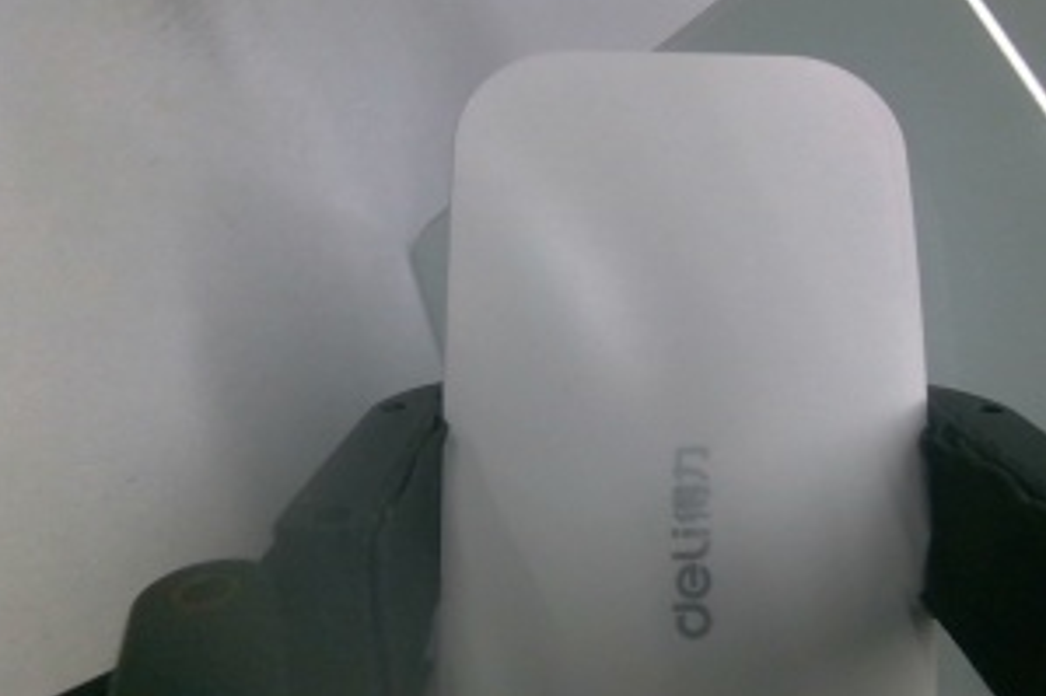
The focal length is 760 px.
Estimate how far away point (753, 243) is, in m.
0.084
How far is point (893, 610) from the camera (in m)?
0.077
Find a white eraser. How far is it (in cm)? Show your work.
Location: (690, 655)
Edges: (453, 431), (918, 431)
Apparent size = 918 - 453 = 465 px
Physical size ≈ 4.9 cm
Distance from the camera = focal length × physical size / apparent size = 760 × 4.9 / 465 = 8.0 cm
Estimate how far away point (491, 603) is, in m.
0.076
